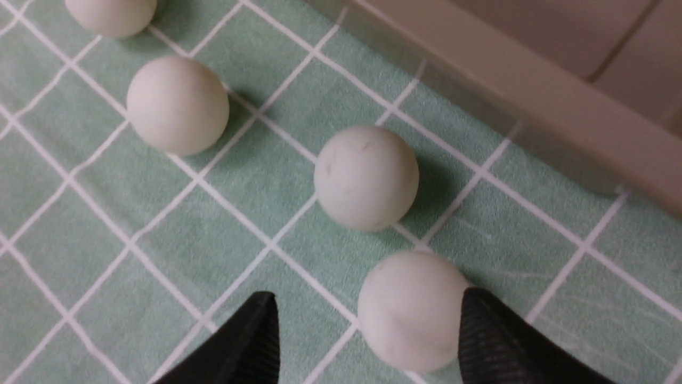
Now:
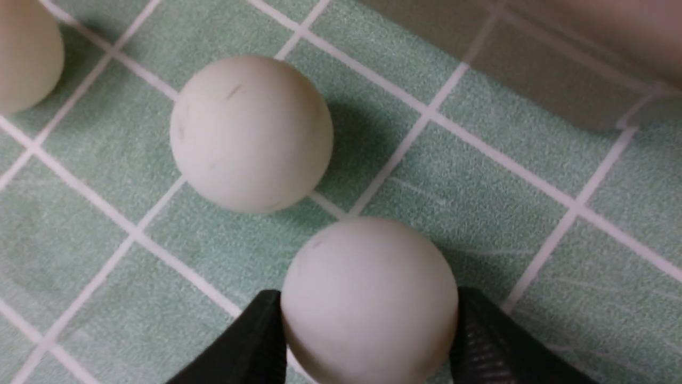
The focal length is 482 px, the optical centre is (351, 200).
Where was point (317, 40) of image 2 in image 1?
[403, 115]
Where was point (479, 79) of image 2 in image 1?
[518, 150]
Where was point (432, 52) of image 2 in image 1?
[485, 129]
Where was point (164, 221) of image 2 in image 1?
[290, 237]
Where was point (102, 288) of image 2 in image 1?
[245, 281]
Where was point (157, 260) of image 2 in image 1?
[285, 265]
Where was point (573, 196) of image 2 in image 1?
[582, 238]
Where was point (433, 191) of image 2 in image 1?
[482, 228]
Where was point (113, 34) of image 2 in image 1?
[258, 102]
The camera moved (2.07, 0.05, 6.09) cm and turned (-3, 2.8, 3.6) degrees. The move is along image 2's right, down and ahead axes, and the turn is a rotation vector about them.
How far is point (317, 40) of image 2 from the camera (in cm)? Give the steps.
Match in image 1: (403, 115)
Lens distortion: small
With the camera's turn undone = (403, 115) rotated by (3, -2.8, -3.6) degrees = (373, 87)
Shift in x = 373 - 317 = 56 px
Pixels from centre = 373 - 351 = 22 px
Depth = (focal length * move right - pixels from centre * move ahead) / shift = (482 * 2.07 - 22 * 6.09) / 56 = (997.74 - 133.98) / 56 = 863.76 / 56 = 15.4 cm
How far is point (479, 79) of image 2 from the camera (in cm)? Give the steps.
Match in image 1: (518, 150)
Lens distortion: small
With the camera's turn undone = (518, 150) rotated by (3, -2.8, -3.6) degrees = (489, 116)
Shift in y = 116 - 79 = 37 px
Pixels from centre = 116 - 200 = -84 px
Depth = (focal length * move down - pixels from centre * move ahead) / shift = (482 * 0.05 - (-84) * 6.09) / 37 = (24.1 - (-511.56)) / 37 = 535.66 / 37 = 14.5 cm
